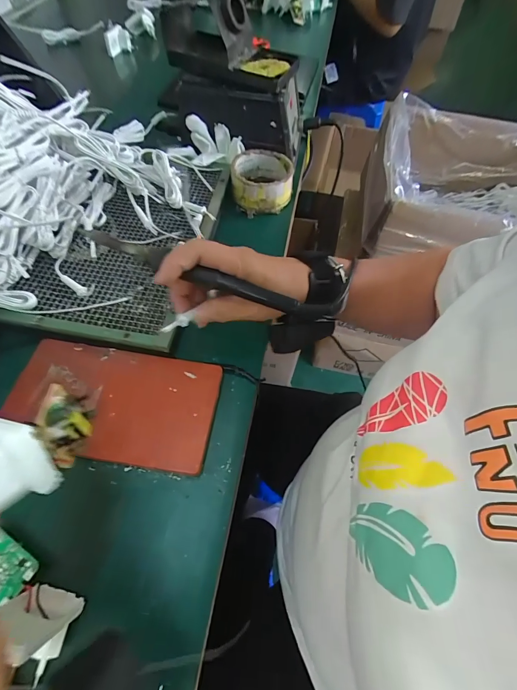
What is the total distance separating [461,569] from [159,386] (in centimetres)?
25.1

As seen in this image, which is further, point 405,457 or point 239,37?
point 239,37

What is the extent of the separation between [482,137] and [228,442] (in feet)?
3.144

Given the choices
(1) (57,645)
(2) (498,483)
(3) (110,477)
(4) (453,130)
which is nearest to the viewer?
(2) (498,483)

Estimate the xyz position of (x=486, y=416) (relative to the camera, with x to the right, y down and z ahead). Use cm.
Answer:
(11.5, 3.6, 16.7)

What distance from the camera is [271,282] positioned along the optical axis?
0.267 metres

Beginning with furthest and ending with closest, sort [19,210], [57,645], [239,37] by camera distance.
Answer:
[239,37]
[19,210]
[57,645]

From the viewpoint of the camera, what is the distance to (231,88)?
1.348 feet

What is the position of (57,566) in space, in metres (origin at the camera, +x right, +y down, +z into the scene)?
(-0.147, 0.163, 0.243)

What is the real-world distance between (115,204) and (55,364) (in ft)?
0.721

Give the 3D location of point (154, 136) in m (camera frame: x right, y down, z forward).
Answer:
(-0.152, -0.304, 0.485)

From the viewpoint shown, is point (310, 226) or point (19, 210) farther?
point (310, 226)

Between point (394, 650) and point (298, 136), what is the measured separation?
0.604m

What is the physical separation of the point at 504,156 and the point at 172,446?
1028 mm

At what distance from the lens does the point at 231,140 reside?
446 millimetres

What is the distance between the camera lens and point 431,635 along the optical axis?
137 millimetres

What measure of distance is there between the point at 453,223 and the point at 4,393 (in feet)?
2.371

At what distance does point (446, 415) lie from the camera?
7.50 inches

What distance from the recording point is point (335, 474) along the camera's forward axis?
0.280m

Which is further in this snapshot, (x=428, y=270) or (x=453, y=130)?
(x=453, y=130)

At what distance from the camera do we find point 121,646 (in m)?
0.219

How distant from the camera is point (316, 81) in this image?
0.764 meters

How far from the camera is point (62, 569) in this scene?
0.796 ft
